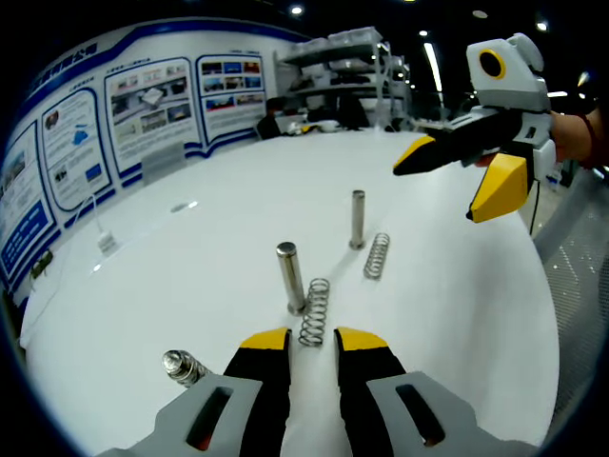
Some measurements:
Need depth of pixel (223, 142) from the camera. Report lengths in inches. Approximately 79.8 in.
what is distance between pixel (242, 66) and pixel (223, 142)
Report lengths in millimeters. About 1059 mm, straight-line.
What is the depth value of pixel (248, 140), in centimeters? Looks like 227.4 cm.
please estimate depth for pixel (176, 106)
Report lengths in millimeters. Maybe 1407 mm.
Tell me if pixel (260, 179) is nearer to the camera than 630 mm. yes
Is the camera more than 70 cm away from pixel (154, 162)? yes
